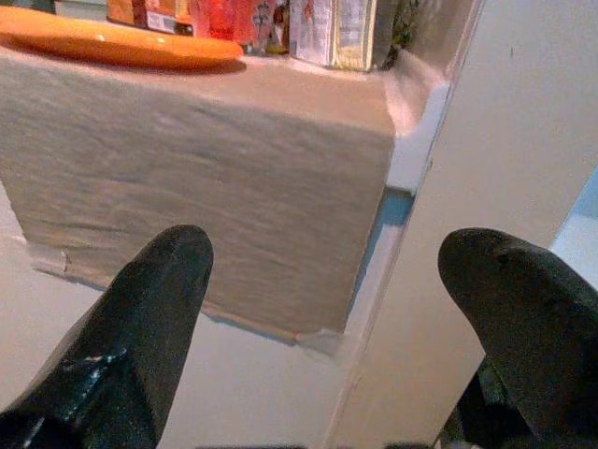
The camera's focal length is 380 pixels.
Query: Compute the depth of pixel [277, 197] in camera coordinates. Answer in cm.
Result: 27cm
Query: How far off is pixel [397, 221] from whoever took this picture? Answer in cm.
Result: 25cm
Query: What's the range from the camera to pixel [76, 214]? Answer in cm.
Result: 33cm
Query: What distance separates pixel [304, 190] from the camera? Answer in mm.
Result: 259mm
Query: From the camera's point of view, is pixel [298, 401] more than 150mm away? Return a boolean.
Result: true
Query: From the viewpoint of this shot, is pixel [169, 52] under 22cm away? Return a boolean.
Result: false
